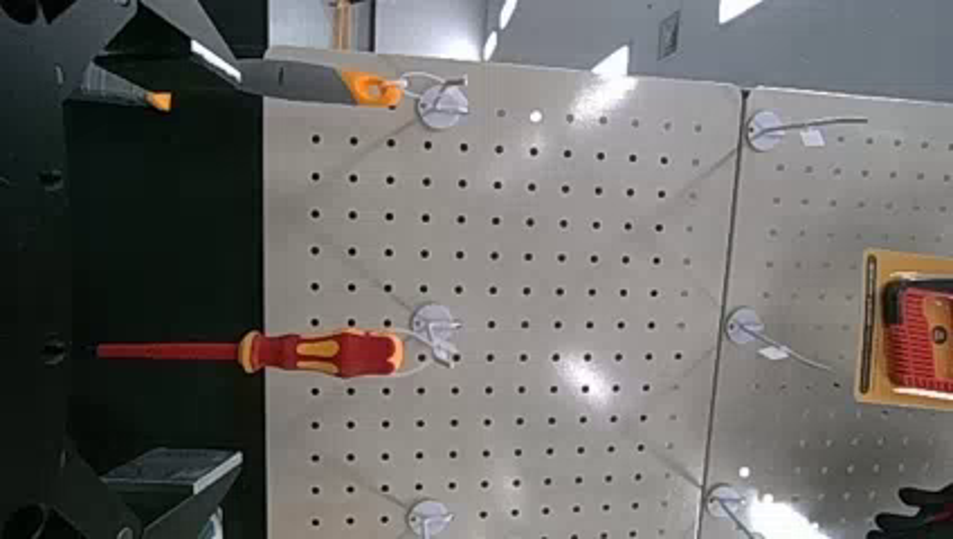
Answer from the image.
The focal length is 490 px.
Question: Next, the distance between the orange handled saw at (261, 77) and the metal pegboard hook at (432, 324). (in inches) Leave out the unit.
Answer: 8.5

